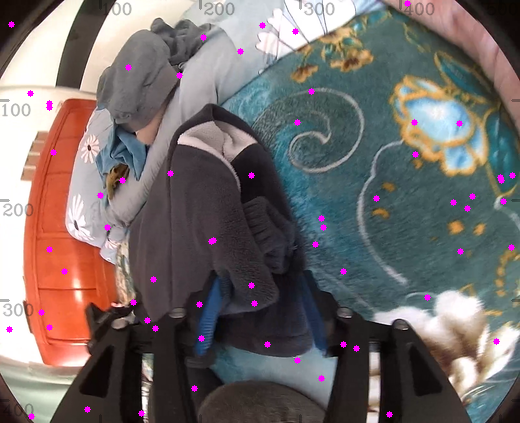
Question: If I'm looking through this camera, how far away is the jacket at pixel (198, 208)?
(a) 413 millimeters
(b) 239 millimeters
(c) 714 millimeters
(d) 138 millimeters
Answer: (d) 138 millimeters

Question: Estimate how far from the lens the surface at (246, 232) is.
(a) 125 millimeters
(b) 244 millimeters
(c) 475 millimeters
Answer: (a) 125 millimeters

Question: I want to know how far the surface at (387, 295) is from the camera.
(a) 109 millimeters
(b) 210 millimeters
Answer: (a) 109 millimeters

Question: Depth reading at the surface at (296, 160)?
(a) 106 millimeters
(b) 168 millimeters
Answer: (b) 168 millimeters

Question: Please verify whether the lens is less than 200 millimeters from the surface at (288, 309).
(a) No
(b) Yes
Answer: (b) Yes

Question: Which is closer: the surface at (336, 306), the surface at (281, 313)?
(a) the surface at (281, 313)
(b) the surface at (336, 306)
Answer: (b) the surface at (336, 306)

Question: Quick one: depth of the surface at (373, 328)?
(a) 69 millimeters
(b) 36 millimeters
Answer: (a) 69 millimeters

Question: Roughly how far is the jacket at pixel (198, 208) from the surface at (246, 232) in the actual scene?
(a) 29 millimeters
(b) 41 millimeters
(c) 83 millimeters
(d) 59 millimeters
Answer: (b) 41 millimeters

